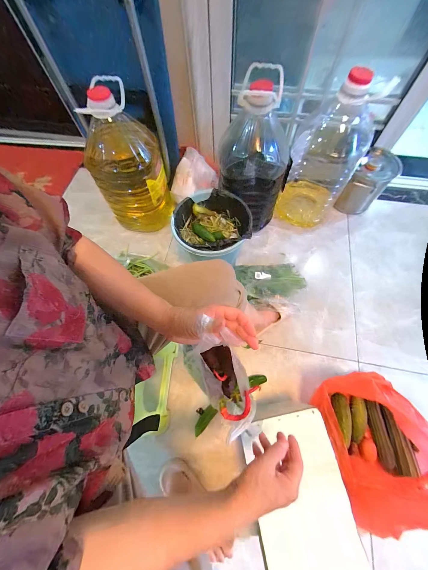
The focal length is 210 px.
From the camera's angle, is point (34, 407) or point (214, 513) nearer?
point (34, 407)

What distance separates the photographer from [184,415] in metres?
0.729

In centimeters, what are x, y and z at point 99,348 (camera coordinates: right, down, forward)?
(-14.3, 8.0, 26.8)

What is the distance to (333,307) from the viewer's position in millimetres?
835

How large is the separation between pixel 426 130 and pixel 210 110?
141.0 cm

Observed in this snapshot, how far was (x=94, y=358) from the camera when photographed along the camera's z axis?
266mm

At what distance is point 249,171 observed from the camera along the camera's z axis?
2.355 feet

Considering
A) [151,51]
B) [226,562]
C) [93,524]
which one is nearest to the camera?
[93,524]

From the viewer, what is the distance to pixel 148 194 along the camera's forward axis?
819 millimetres

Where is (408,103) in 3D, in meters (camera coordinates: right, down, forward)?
(0.722, -0.674, 0.799)

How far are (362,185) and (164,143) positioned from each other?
86.5 centimetres

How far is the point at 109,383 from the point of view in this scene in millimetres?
278

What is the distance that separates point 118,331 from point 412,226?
1.330 metres

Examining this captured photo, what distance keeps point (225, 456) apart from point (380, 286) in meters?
0.871

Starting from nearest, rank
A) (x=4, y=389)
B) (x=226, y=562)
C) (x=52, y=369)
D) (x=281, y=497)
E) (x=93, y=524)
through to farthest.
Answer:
(x=4, y=389), (x=52, y=369), (x=93, y=524), (x=281, y=497), (x=226, y=562)

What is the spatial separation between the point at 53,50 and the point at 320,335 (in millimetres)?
1383

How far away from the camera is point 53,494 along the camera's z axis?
16.8 centimetres

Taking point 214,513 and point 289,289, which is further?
point 289,289

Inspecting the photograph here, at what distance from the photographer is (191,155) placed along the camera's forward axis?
0.983m

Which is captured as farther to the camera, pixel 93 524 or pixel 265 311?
pixel 265 311

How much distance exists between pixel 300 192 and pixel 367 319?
633 mm

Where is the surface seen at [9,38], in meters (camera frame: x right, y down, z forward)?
(-0.853, -1.030, 0.896)

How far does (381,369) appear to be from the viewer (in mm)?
750
